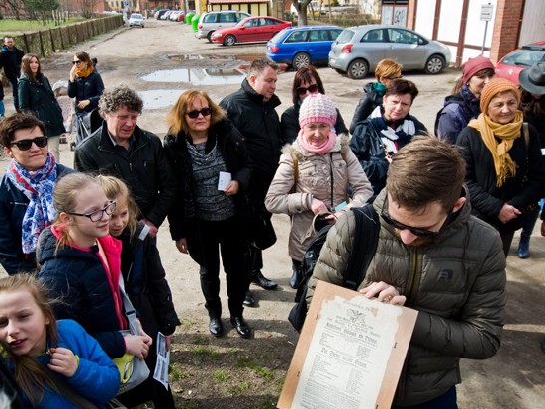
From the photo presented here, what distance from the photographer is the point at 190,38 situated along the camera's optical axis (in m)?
35.3

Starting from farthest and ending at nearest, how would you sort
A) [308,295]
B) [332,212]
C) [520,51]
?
[520,51] → [332,212] → [308,295]

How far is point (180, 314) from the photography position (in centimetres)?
403

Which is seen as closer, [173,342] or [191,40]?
[173,342]

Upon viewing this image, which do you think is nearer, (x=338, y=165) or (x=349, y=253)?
(x=349, y=253)

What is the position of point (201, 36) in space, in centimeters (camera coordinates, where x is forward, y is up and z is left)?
(3187, 1142, 486)

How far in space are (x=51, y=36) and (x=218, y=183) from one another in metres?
26.7

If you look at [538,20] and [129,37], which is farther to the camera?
[129,37]

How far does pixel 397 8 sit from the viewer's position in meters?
22.7

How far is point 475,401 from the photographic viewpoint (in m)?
3.10

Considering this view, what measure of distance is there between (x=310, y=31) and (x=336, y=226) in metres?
17.6

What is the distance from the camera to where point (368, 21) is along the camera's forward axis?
34.9 metres

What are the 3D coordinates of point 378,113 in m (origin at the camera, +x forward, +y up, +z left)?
(4.10, 0.79, -0.91)

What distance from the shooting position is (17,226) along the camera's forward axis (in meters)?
2.80

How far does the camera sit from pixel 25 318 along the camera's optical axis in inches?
67.0

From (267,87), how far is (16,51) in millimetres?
9956

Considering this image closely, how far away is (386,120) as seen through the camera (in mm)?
4008

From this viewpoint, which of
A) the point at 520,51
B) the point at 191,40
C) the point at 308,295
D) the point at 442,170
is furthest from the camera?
the point at 191,40

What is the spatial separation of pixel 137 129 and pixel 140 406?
1.89 meters

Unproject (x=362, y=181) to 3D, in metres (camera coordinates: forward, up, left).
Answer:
(3.32, 0.16, -0.63)

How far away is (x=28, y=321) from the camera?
5.59ft

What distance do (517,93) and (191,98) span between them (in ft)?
7.37

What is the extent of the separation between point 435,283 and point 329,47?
58.1 ft
